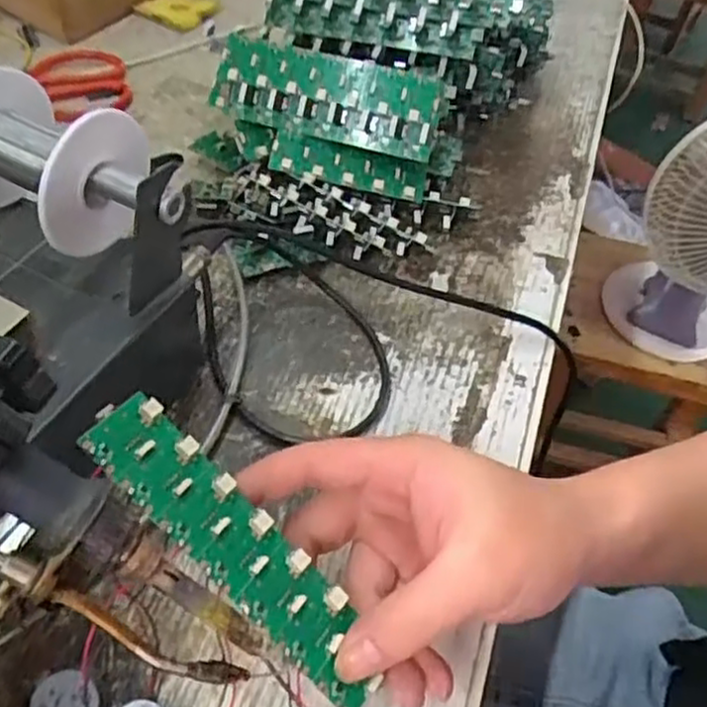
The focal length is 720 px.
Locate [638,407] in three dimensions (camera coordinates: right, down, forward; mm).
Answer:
(435, 82, 1111)

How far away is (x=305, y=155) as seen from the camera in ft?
1.46

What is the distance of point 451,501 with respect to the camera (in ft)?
0.89

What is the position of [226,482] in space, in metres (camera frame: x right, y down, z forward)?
(-0.048, 0.048, 0.271)

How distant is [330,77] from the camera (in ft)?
1.44

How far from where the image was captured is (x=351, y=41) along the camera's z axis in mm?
446

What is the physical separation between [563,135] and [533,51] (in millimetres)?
72

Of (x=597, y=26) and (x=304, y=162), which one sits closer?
(x=304, y=162)

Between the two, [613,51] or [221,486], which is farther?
[613,51]

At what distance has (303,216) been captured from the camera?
438mm

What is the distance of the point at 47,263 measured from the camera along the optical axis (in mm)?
330

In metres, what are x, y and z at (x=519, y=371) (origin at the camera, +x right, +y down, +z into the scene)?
(0.094, 0.010, 0.408)

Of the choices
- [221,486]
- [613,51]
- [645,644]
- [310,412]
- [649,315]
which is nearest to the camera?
[221,486]

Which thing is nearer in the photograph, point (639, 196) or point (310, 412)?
point (310, 412)

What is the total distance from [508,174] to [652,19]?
1.57 meters

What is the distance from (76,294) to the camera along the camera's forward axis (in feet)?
1.05

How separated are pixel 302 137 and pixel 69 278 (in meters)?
0.19

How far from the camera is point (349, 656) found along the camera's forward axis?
26.0 cm

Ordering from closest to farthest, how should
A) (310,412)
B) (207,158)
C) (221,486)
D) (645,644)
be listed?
(221,486) < (310,412) < (645,644) < (207,158)

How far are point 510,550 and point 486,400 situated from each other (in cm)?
14.0

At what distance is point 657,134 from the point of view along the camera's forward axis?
5.624 ft

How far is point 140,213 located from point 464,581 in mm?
194

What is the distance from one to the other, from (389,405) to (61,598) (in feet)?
0.71
